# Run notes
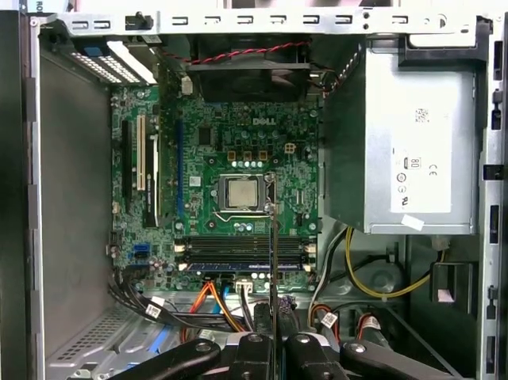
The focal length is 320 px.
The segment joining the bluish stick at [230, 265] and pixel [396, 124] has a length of 0.226 metres.
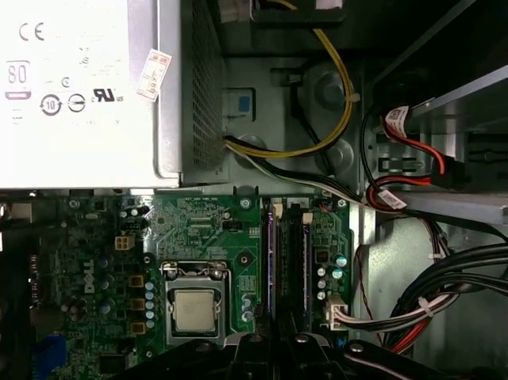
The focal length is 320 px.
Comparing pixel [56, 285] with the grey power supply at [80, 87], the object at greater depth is pixel [56, 285].
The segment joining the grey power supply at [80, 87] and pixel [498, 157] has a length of 0.280 metres.
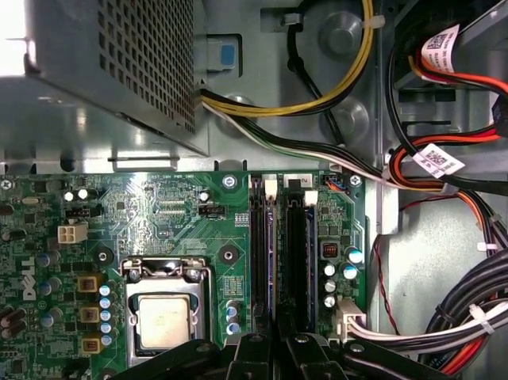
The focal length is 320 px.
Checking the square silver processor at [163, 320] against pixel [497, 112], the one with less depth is pixel [497, 112].
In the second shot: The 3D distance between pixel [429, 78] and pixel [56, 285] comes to 0.290 metres.
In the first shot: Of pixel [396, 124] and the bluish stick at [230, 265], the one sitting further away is the bluish stick at [230, 265].
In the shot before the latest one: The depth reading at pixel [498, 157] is 0.238 metres.
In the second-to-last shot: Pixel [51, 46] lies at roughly 0.096 metres from the camera.
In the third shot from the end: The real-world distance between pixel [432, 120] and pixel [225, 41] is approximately 0.157 metres.
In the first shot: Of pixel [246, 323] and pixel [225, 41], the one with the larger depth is pixel [246, 323].
